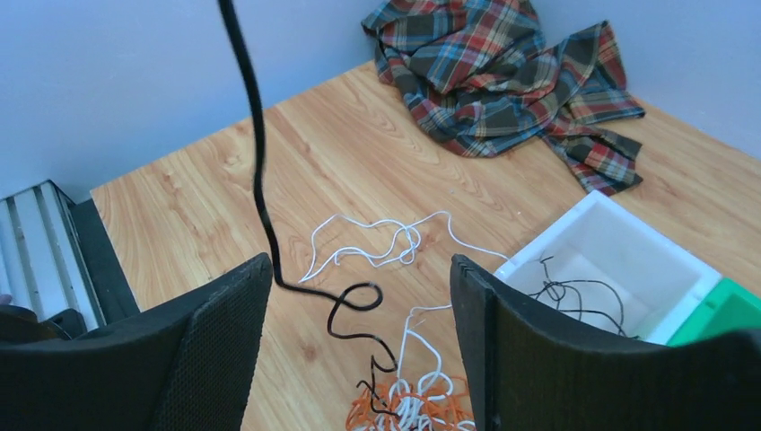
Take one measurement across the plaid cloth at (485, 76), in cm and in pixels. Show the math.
True span ≈ 39.3 cm
Opposite edges: (377, 47), (634, 116)
Span in pixels = √((634 - 377)² + (116 - 47)²) = 266 px
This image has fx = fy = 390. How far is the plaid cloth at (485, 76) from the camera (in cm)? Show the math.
Distance from the camera = focal length × true span / span in pixels = 390 × 39.3 / 266 = 57.6 cm
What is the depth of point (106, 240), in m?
0.452
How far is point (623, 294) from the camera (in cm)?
38.7
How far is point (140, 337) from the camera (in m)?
0.069
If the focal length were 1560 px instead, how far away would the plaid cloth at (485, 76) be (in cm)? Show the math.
Distance from the camera = focal length × true span / span in pixels = 1560 × 39.3 / 266 = 230.5 cm
